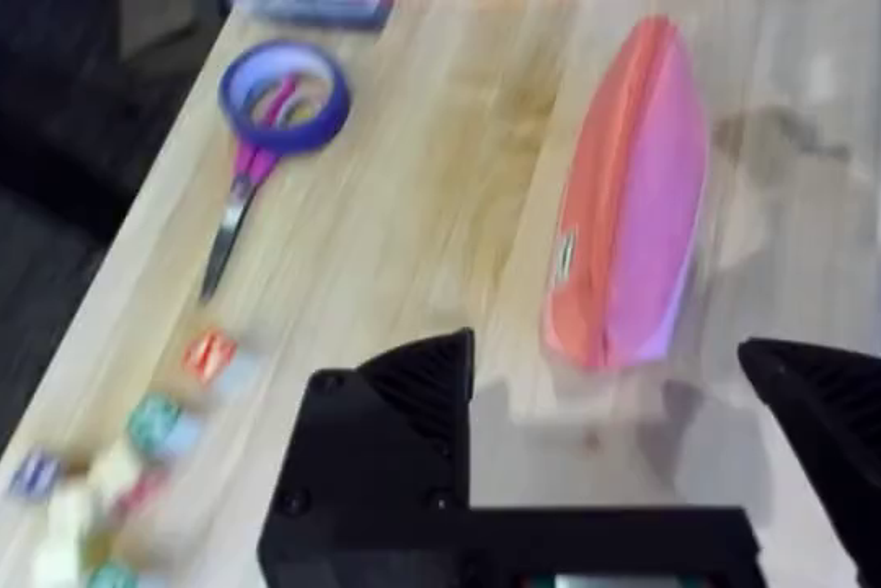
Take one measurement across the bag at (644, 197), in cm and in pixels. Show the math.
Real span ≈ 8.3 cm
Edge pixels: (567, 183), (697, 207)
Span in the image = √((697 - 567)² + (207 - 183)²) = 132 px
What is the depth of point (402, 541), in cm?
10.9
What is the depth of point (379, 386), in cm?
15.7
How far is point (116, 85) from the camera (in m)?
1.72
